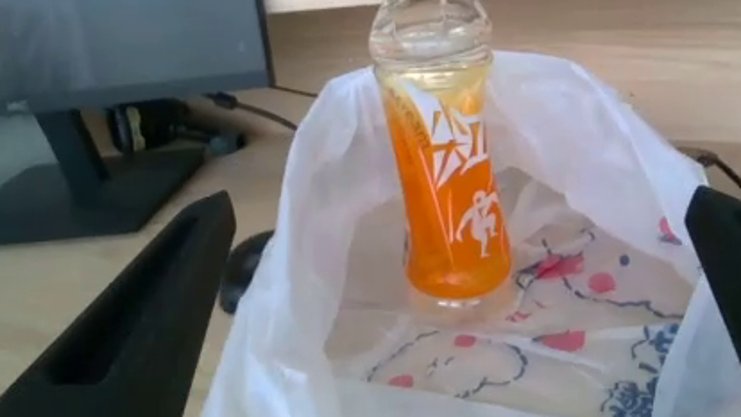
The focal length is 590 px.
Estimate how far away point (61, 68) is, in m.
0.548
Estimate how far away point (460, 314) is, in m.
0.377
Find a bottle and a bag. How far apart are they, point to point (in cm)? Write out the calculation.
Bottle: pixel (430, 36), depth ≈ 29.8 cm
Bag: pixel (553, 410), depth ≈ 29.9 cm
Offset across the image ≈ 20.1 cm
Depth offset = 29.9 − 29.8 = 0.1 cm
Distance = √(offset across the image² + depth offset²) = √(20.1² + 0.1²) = 20.1 cm
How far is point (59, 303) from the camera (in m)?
0.452
